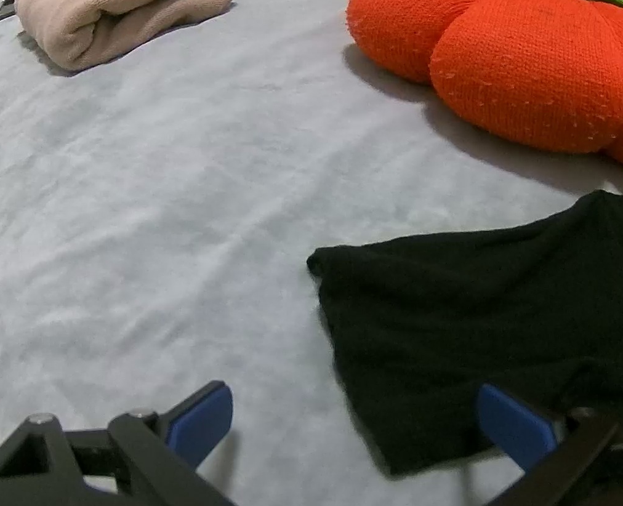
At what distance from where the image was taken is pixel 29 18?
0.429m

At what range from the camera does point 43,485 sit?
65 mm

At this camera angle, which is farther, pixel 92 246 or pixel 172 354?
pixel 92 246

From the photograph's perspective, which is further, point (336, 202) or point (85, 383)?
point (336, 202)

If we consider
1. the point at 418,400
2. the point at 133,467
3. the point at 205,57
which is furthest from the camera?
the point at 205,57

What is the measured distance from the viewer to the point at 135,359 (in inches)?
7.80

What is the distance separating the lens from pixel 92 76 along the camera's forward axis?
39.2cm

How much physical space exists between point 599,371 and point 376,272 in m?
0.119

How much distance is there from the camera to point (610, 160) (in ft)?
0.963

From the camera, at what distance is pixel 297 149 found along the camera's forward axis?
296mm

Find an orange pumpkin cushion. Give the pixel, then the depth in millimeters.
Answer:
(543,54), 243 millimeters

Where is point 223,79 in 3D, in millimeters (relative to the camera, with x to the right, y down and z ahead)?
(-76, -146, 363)

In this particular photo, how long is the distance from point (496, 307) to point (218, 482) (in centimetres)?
14.9

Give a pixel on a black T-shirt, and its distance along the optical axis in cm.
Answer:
[567, 319], 20.0 cm

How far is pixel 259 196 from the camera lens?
26.8 centimetres

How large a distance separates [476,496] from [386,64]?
310 mm

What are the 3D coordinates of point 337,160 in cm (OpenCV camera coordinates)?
(1.6, -5.9, 28.8)

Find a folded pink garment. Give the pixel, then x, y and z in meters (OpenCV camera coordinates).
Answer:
[124, 2], at (-0.198, -0.258, 0.395)

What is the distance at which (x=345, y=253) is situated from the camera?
22.6 cm

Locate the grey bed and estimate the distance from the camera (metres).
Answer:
(106, 202), 0.268 metres

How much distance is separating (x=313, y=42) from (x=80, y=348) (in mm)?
341
